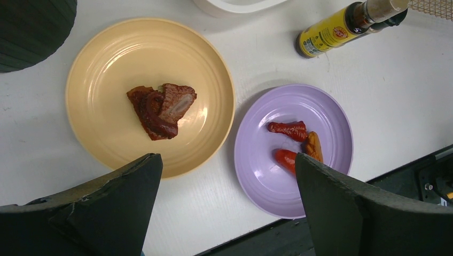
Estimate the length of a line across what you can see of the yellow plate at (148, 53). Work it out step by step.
Actual size ≈ 19.8 cm
Edge pixels: (67, 82), (234, 110)
Size in pixels = √((234 − 67)² + (110 − 82)²) = 169 px
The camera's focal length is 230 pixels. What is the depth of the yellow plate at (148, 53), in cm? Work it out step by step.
Depth = focal length × actual size / size in pixels = 230 × 19.8 / 169 = 26.9 cm
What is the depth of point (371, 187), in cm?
8.9
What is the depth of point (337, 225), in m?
0.090
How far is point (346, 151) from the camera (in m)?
0.372
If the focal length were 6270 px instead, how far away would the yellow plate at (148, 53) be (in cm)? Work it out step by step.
Depth = focal length × actual size / size in pixels = 6270 × 19.8 / 169 = 734.6 cm
